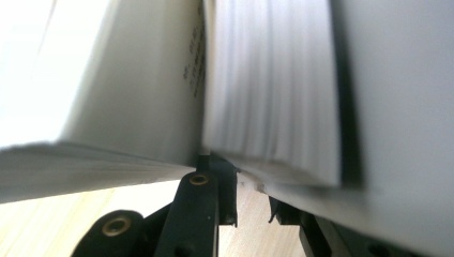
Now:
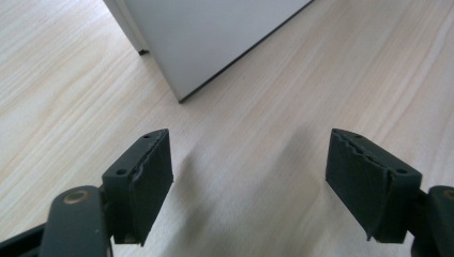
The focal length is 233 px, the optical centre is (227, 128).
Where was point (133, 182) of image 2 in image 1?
on the gripper
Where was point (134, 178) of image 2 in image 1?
on the gripper
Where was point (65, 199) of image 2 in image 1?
on the gripper
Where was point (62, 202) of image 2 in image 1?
on the gripper
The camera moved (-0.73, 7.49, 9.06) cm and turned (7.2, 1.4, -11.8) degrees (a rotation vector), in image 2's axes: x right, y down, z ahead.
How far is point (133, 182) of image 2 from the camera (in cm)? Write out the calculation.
Same point in image 1: it moves with the camera, so can't triangulate
Estimated depth ≈ 6.4 cm
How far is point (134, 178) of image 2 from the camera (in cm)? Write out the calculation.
Same point in image 1: it moves with the camera, so can't triangulate
Estimated depth ≈ 6.5 cm
